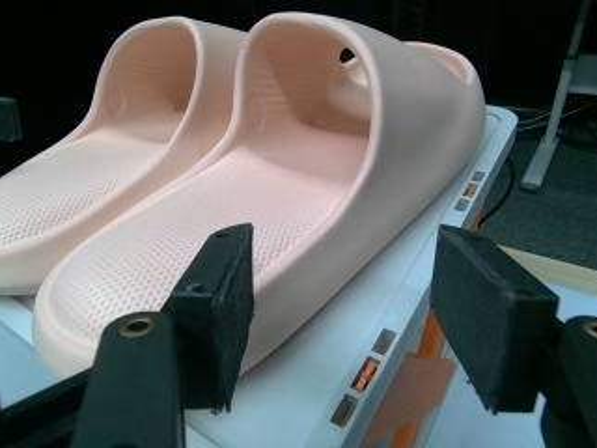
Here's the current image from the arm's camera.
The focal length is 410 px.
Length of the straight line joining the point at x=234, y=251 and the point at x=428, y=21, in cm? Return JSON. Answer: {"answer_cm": 179.0}
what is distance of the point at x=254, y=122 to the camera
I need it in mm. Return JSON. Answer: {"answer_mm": 199}
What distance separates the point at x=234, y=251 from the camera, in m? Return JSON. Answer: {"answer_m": 0.085}
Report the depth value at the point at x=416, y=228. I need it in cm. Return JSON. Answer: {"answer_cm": 17.5}
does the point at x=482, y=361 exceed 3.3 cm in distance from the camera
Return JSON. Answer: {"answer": true}
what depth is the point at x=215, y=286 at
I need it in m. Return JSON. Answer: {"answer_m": 0.072}
